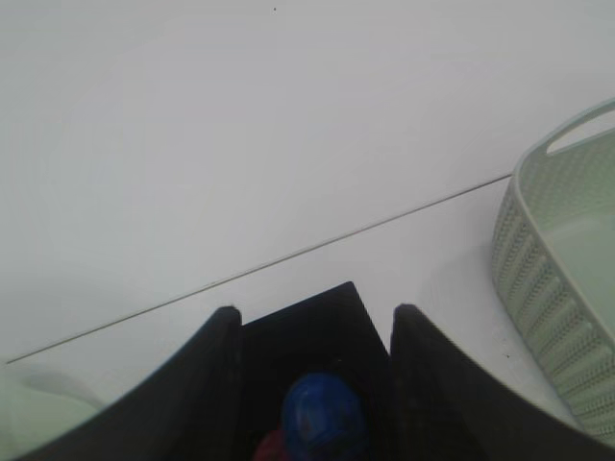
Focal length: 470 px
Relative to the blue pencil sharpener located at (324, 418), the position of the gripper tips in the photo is higher.
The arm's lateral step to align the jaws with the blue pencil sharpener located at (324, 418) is 0.4 centimetres right.
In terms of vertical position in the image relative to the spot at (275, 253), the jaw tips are further down.
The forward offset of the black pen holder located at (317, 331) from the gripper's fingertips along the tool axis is 7.0 centimetres.
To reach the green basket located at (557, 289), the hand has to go right.
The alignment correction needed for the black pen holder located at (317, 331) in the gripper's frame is 0.1 centimetres right and 4.7 centimetres down.
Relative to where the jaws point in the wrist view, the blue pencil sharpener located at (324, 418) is 9.0 centimetres down.
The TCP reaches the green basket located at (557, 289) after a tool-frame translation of 10.9 centimetres right, 3.6 centimetres down and 8.8 centimetres forward.
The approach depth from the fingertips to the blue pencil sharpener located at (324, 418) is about 6.7 centimetres.
